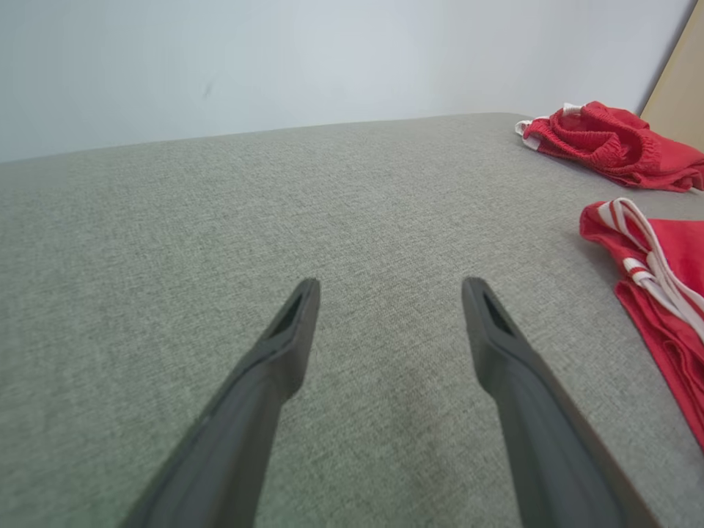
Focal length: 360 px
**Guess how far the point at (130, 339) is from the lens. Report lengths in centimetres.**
12.3 centimetres from the camera.

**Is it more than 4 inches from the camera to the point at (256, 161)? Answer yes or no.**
yes

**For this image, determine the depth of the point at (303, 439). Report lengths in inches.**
Estimated at 4.1 inches.

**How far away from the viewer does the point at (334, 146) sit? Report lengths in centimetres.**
It's roughly 29.4 centimetres from the lens.

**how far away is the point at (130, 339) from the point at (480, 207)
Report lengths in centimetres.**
My estimate is 20.7 centimetres.

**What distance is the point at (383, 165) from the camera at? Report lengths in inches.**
10.6 inches from the camera.

